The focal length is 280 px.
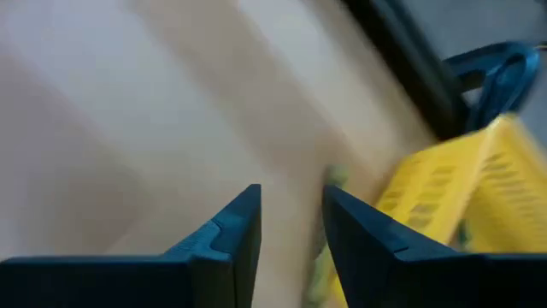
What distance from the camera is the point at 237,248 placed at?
61mm

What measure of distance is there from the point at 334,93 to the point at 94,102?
0.378 feet

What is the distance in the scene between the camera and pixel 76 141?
11.1 cm

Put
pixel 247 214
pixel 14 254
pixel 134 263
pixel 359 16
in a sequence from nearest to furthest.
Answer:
pixel 134 263 < pixel 247 214 < pixel 14 254 < pixel 359 16

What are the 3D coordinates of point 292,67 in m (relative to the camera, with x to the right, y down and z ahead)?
(0.010, -0.045, 0.146)

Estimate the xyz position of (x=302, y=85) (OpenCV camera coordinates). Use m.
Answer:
(0.016, -0.036, 0.148)

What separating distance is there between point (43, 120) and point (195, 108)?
0.190ft

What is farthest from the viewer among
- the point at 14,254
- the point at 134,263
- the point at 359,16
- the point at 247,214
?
the point at 359,16

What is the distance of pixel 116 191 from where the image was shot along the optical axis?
115 mm

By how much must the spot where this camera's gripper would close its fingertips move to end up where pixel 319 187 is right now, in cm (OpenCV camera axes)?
(1.4, 0.0, 4.0)

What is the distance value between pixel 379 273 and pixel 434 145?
0.142m

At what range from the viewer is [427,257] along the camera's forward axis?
0.058 meters

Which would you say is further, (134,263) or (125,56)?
(125,56)

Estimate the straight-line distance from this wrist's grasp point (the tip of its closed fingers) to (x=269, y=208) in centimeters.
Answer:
3.3

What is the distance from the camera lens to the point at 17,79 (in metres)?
0.105

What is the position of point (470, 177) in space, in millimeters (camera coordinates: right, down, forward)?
(80, 10, 112)

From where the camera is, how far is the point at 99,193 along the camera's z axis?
11.3cm

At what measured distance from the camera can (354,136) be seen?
15.8 centimetres

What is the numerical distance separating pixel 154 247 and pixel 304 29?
0.130m

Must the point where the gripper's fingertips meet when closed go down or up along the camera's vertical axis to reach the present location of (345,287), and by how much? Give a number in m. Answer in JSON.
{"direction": "down", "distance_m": 0.023}

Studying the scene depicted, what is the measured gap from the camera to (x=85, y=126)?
11.2 cm

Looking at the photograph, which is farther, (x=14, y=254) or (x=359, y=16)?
(x=359, y=16)

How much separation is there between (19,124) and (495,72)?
237 millimetres

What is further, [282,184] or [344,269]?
[282,184]

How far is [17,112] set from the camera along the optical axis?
10.4 cm

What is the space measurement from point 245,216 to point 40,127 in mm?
91

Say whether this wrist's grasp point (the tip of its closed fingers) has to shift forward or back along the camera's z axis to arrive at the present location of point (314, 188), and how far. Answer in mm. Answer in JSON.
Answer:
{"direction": "forward", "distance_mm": 38}
